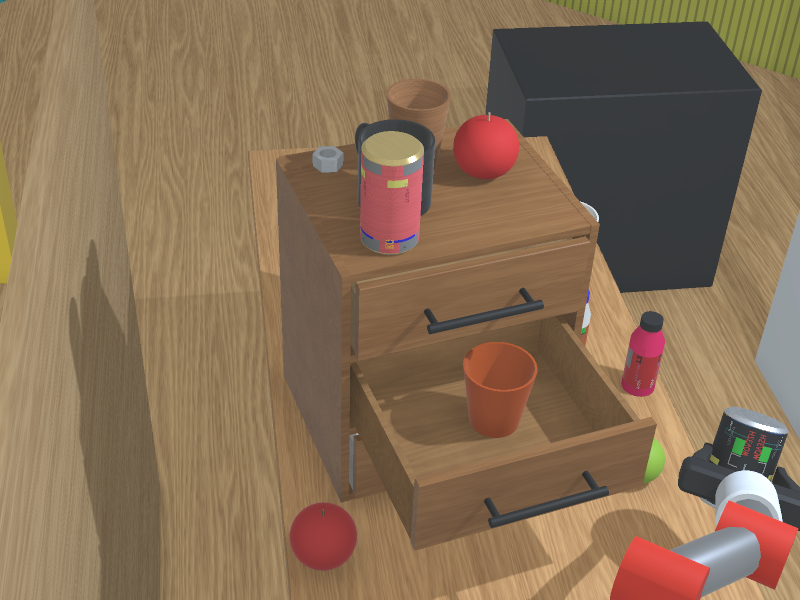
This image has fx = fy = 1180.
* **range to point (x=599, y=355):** 1.72 m.
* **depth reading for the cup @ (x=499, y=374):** 1.43 m.
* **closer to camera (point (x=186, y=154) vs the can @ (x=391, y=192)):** The can @ (x=391, y=192).
